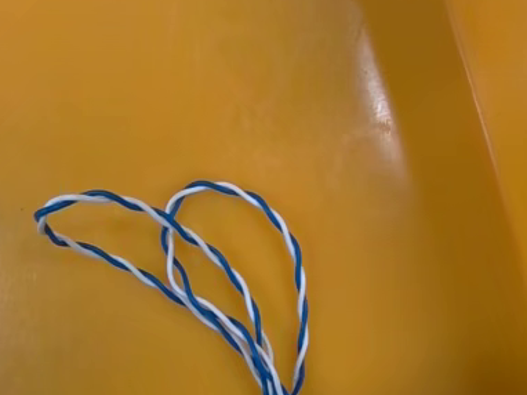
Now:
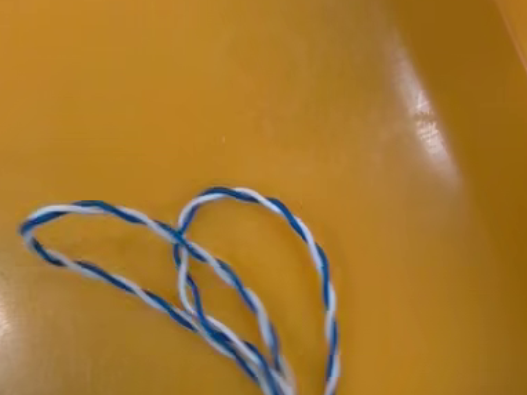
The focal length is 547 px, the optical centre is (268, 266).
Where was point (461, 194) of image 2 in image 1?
[409, 195]
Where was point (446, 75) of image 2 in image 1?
[405, 88]
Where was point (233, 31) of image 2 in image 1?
[219, 30]
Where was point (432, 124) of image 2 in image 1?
[388, 134]
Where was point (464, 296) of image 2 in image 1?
[405, 283]
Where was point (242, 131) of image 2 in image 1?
[221, 124]
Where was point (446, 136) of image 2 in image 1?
[400, 143]
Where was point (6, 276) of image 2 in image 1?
out of view
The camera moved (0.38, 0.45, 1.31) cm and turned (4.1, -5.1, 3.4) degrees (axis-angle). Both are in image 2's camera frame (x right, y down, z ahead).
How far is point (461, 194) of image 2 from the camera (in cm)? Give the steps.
Same point in image 1: (409, 195)
Lens distortion: small
Corrected for the turn = (409, 195) rotated by (-4.1, 5.1, -3.4) degrees = (458, 223)
Parallax in y = 223 − 194 = 29 px
Pixels from centre = 223 − 266 = -43 px
Depth = (focal length × move down − pixels from centre × move ahead) / parallax = (547 × 0.45 − (-43) × 1.31) / 29 = (246.15 − (-56.33)) / 29 = 302.48 / 29 = 10.4 cm
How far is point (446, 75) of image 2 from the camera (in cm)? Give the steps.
Same point in image 1: (405, 88)
Lens distortion: small
Corrected for the turn = (405, 88) rotated by (-4.1, 5.1, -3.4) degrees = (445, 117)
Parallax in y = 117 − 75 = 42 px
Pixels from centre = 117 − 266 = -149 px
Depth = (focal length × move down − pixels from centre × move ahead) / parallax = (547 × 0.45 − (-149) × 1.31) / 42 = (246.15 − (-195.19)) / 42 = 441.34 / 42 = 10.5 cm
